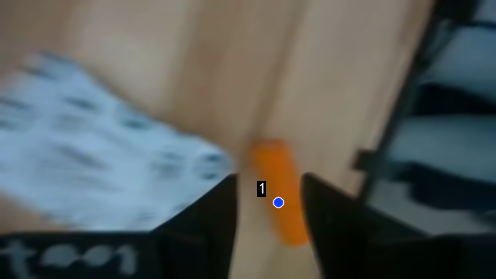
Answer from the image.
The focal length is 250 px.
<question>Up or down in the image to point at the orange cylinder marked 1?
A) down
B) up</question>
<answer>A</answer>
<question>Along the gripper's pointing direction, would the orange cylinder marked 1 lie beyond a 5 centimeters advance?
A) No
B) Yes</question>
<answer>B</answer>
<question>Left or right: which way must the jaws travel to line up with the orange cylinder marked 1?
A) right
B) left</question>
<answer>A</answer>
